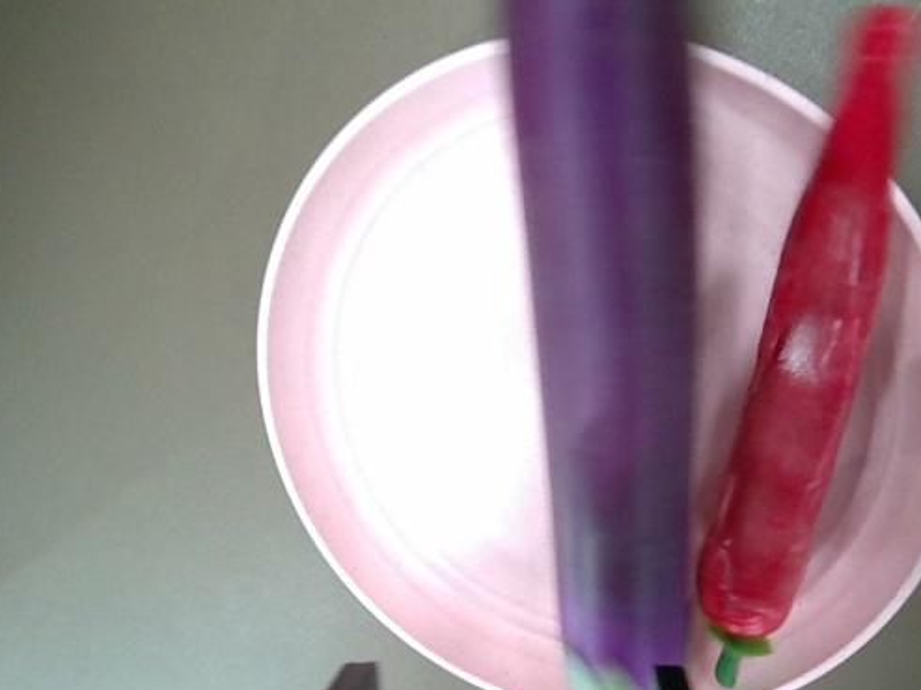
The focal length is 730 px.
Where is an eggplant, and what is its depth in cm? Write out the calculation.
Pixel: (608, 342)
Opposite edges: (542, 396), (692, 384)
Size in the image = √((692 - 542)² + (396 - 384)²) = 150 px
Physical size ≈ 3.5 cm
Distance = focal length · physical size / size in the image = 730 · 3.5 / 150 = 17.0 cm
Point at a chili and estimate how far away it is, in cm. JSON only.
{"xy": [804, 390], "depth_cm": 17.4}
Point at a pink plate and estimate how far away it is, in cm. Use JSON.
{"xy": [424, 342], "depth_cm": 22.0}
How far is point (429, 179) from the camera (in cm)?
19.9
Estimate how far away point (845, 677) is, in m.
0.229
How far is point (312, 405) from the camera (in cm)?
22.6
